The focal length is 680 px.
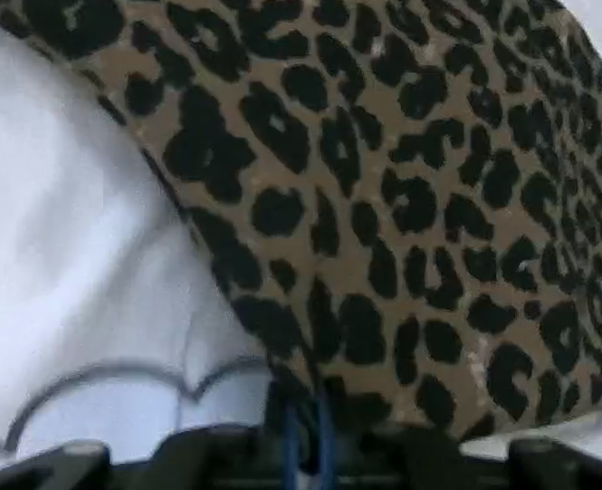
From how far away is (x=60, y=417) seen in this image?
0.162 metres

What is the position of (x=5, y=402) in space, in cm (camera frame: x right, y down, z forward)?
(-7.4, 4.0, 15.5)

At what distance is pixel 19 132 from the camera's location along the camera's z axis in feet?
0.558

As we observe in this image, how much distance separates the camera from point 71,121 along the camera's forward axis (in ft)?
0.584

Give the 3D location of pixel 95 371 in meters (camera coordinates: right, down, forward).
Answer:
(-0.054, 0.034, 0.170)

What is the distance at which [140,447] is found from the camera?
17.1 centimetres

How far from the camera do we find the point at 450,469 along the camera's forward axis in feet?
0.285

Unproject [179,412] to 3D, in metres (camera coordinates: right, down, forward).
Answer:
(-0.033, 0.046, 0.179)

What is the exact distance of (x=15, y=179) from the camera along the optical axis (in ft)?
0.551

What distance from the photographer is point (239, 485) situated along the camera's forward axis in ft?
0.297

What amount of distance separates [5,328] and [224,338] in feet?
0.205

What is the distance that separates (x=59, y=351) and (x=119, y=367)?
0.056ft

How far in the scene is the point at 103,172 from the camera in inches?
7.11

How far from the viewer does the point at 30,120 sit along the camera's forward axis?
17.2 cm
